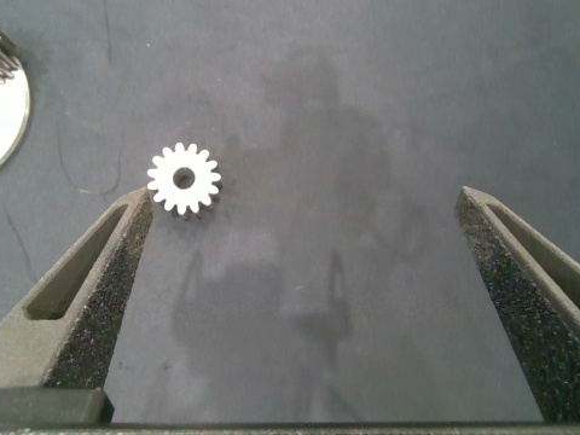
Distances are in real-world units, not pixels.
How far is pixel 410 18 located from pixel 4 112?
1.091ft

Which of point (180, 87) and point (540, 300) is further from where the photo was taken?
point (180, 87)

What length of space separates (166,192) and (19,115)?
0.432 feet

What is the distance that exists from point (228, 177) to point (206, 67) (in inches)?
3.60

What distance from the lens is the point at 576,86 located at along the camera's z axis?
1.146 ft

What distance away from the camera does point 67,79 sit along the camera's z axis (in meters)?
0.295

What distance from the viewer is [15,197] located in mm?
280

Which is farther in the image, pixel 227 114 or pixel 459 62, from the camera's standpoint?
pixel 459 62

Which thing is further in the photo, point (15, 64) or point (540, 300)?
point (15, 64)

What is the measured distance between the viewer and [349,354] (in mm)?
298

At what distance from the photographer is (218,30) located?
12.38 inches

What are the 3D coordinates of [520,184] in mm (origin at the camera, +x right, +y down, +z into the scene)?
(188, -27, 332)

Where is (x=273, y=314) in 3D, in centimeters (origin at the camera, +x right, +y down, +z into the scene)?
(-1.3, 7.3, 29.5)

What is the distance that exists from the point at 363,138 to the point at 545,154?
156 mm

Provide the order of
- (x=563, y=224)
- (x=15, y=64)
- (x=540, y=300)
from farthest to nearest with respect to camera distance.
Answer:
(x=563, y=224) > (x=15, y=64) > (x=540, y=300)

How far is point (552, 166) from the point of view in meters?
0.337

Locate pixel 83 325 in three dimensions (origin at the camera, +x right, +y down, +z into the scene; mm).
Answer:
(-42, 22, 77)

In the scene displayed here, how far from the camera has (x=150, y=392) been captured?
0.277 m

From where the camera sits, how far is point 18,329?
71 mm

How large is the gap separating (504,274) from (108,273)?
0.098 metres

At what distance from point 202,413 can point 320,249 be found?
0.149m

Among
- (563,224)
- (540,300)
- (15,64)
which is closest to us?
(540,300)

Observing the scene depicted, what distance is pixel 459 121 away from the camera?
332mm
